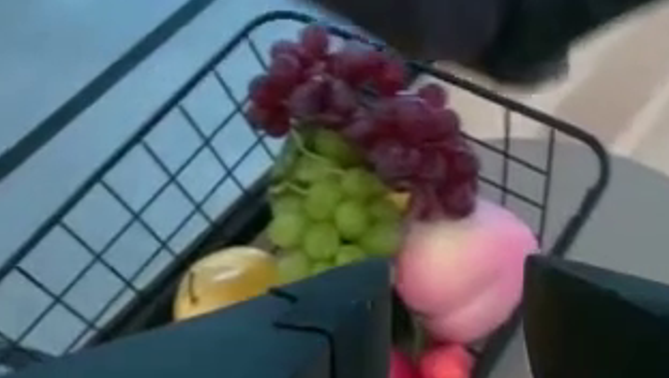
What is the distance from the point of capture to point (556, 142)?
0.461 m

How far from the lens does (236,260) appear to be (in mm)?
380

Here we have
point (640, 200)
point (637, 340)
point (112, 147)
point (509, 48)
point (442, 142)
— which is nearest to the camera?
point (637, 340)

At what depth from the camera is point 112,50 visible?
2.004 m

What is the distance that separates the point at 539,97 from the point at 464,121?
0.184 ft

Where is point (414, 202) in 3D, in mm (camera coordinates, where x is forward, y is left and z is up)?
(350, -41, -7)

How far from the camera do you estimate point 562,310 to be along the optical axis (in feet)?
0.300

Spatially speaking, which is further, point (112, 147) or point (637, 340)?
point (112, 147)

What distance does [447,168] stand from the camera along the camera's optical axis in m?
0.345

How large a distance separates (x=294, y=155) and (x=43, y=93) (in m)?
1.772

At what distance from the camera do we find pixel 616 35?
0.499 meters

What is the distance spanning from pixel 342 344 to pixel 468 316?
0.961ft

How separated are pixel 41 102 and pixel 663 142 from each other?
182.5 cm

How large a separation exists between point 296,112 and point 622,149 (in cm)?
22.6

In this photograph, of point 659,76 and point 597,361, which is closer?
point 597,361

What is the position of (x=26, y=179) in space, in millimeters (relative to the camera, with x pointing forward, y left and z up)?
(1788, 760, 25)

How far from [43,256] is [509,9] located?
1.604 m

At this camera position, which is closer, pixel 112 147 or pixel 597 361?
pixel 597 361

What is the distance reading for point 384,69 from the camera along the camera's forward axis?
14.00 inches

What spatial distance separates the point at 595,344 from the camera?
0.083 meters

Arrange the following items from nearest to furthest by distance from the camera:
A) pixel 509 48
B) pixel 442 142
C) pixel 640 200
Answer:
pixel 509 48, pixel 442 142, pixel 640 200

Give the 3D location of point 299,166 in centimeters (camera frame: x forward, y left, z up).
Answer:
(37.9, 1.8, 1.2)

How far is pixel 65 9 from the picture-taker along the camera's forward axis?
216.8 centimetres
